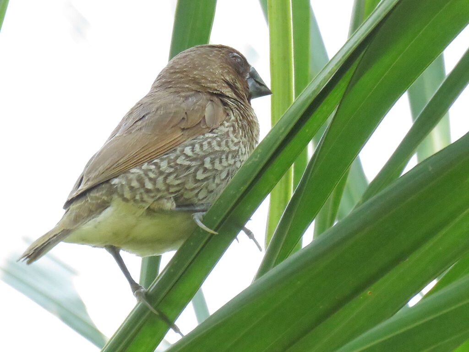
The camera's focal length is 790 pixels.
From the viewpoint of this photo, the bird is 22.9 cm away.
